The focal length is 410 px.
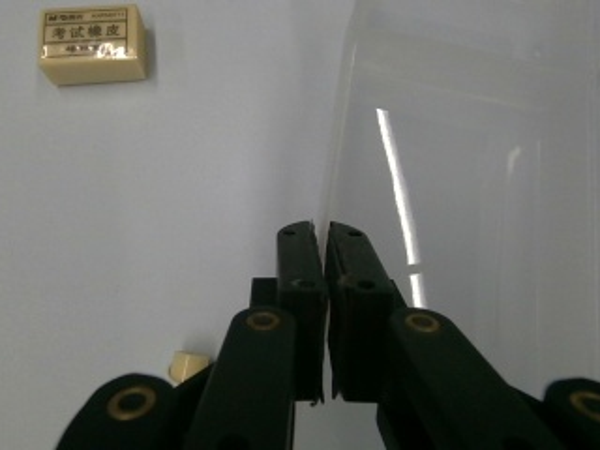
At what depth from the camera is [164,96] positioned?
142 mm

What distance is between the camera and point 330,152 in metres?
0.139

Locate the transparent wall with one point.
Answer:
(460, 188)

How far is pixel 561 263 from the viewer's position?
0.112 metres

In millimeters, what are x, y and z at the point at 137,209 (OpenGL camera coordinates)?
(-54, 5, -132)

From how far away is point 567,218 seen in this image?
11.5 cm

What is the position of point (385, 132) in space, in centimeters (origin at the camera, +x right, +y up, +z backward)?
(2.8, 3.1, -13.9)

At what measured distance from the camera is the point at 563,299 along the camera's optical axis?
11.1cm

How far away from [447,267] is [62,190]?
123mm

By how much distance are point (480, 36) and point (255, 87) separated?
0.077m

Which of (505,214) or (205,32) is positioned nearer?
(505,214)

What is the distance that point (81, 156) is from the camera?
5.28 inches

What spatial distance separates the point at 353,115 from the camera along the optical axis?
0.468ft

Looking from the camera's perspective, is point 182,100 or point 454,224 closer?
point 454,224

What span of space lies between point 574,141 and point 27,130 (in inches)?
6.92

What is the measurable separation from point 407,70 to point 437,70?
1.1 cm

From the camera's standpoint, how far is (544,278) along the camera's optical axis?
0.366 ft
